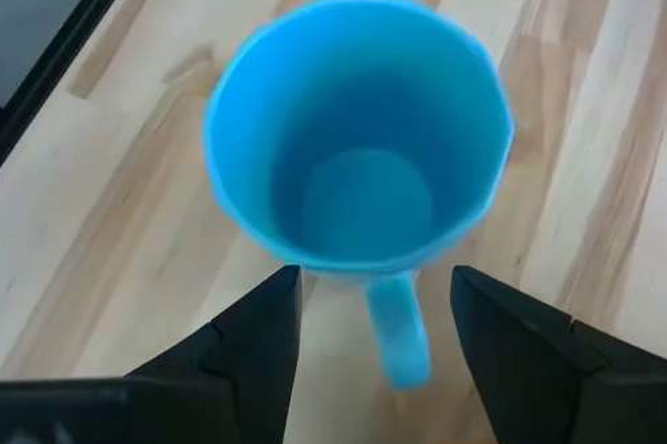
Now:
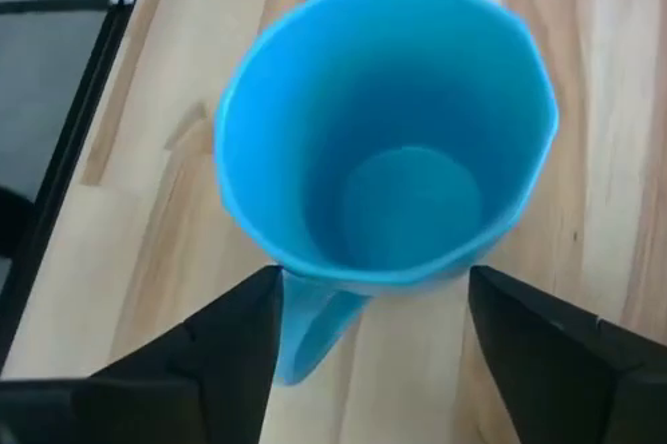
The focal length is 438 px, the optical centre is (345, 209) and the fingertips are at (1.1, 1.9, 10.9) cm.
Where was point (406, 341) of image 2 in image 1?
[351, 314]
